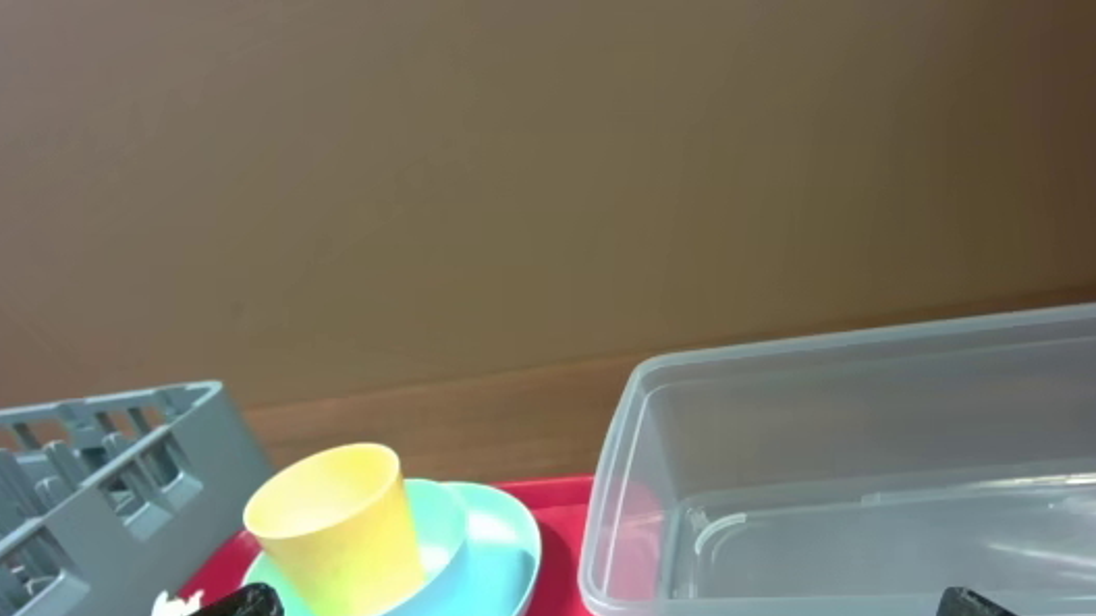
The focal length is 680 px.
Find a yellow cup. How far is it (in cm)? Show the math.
Location: (331, 525)
Edge pixels: (279, 566), (407, 502)
Apparent size = √((407 − 279)² + (566 − 502)²) = 143 px
Physical size ≈ 6.3 cm
Depth = focal length × physical size / apparent size = 680 × 6.3 / 143 = 30.0 cm
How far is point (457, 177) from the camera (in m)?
0.58
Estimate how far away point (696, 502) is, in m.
0.39
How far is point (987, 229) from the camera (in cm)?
56.2
